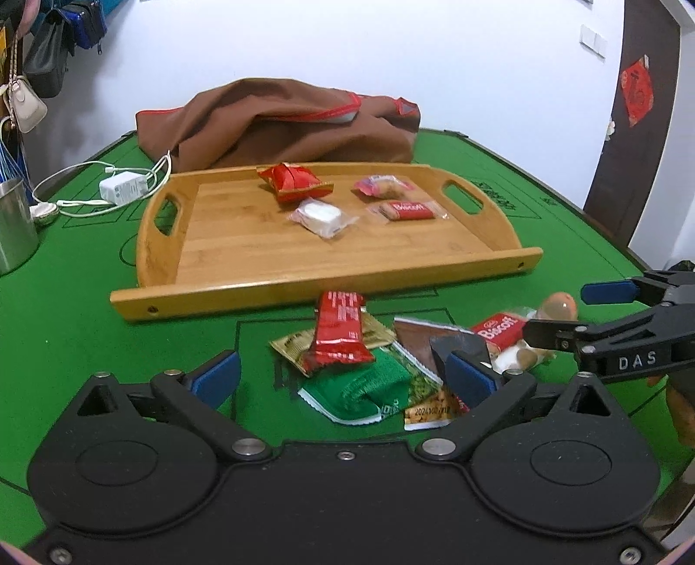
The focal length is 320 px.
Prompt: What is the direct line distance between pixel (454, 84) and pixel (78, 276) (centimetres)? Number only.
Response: 99.8

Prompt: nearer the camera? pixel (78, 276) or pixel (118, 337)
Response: pixel (118, 337)

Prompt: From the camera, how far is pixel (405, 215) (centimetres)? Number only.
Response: 33.5

